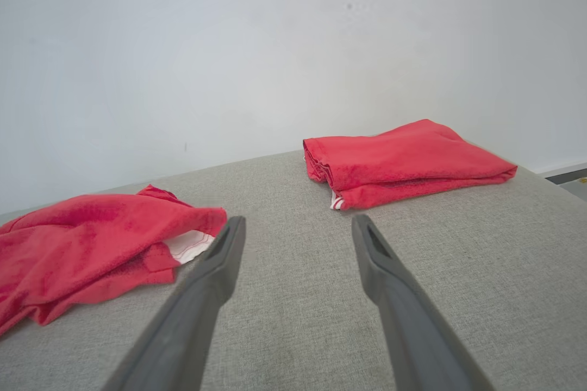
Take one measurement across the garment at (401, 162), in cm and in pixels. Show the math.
Real size ~ 20.9 cm
Edges: (310, 178), (483, 149)
Size in pixels = sqrt((483 - 310)**2 + (178 - 149)**2) = 175 px
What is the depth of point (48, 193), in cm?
57.4
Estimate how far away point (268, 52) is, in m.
0.51
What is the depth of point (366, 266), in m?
0.09
